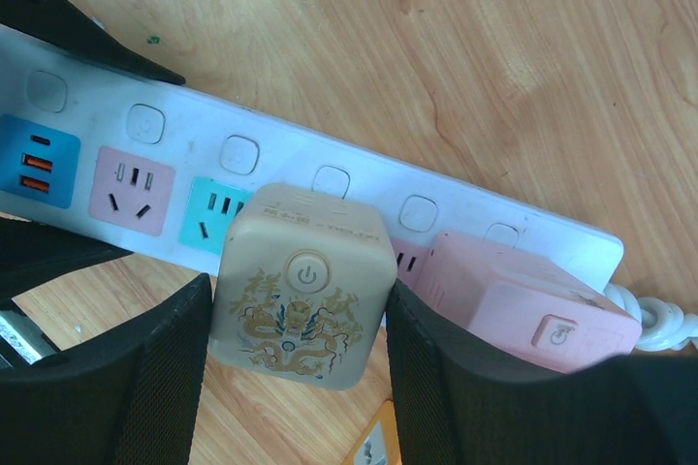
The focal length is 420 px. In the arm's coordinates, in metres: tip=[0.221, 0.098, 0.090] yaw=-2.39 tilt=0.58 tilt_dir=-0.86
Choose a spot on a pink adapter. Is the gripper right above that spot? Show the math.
Pink adapter: pixel (492, 286)
Spot straight below the gripper: (299, 284)
Gap right in the picture ≈ 0.063 m
Gap up in the picture ≈ 0.006 m
Picture right, in the arm's axes = (cos(yaw), sin(yaw)) = (cos(-2.39), sin(-2.39)) = (-0.731, -0.683)
Picture up, in the arm's axes = (-sin(yaw), cos(yaw)) = (0.683, -0.731)
Move = gap right × picture right + gap up × picture up = 0.063 × (-0.731, -0.683) + 0.006 × (0.683, -0.731) = (-0.042, -0.047) m
Goal = tip + move = (0.221, 0.098) + (-0.042, -0.047) = (0.179, 0.051) m
Length of the move = √((-0.042)² + (-0.047)²) = 0.063 m
Lined up (within 0.02 m)? 0.063 ≥ 0.02, so no
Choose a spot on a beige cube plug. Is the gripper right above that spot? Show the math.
Beige cube plug: pixel (306, 276)
Spot straight below the gripper: (299, 284)
Gap right in the picture ≈ 0.002 m
Gap up in the picture ≈ 0.010 m
Picture right, in the arm's axes = (cos(yaw), sin(yaw)) = (cos(-2.39), sin(-2.39)) = (-0.731, -0.683)
Picture up, in the arm's axes = (-sin(yaw), cos(yaw)) = (0.683, -0.731)
Move = gap right × picture right + gap up × picture up = 0.002 × (-0.731, -0.683) + 0.010 × (0.683, -0.731) = (0.005, -0.009) m
Goal = tip + move = (0.221, 0.098) + (0.005, -0.009) = (0.226, 0.089) m
Length of the move = √(0.005² + (-0.009)²) = 0.010 m
Lined up (within 0.02 m)? 0.010 < 0.02, so yes
